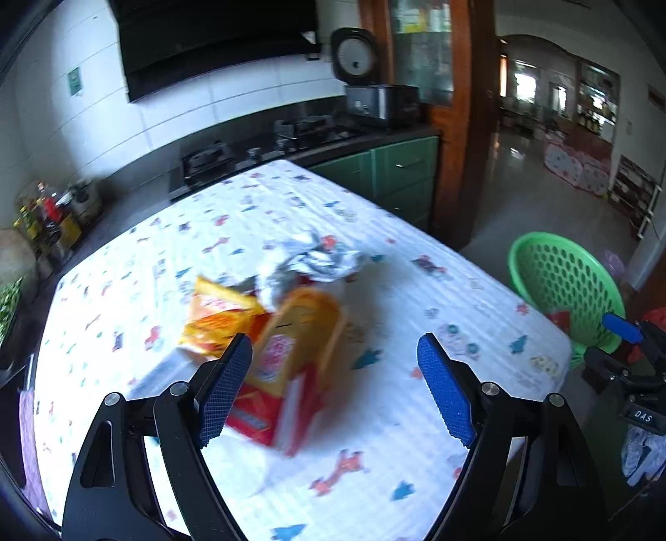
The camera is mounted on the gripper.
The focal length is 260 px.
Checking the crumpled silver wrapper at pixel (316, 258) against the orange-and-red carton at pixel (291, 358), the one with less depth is the orange-and-red carton.
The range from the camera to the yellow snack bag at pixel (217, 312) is 24 cm.
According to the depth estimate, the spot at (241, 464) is 16 cm from the camera.
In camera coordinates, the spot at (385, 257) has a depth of 34 cm.
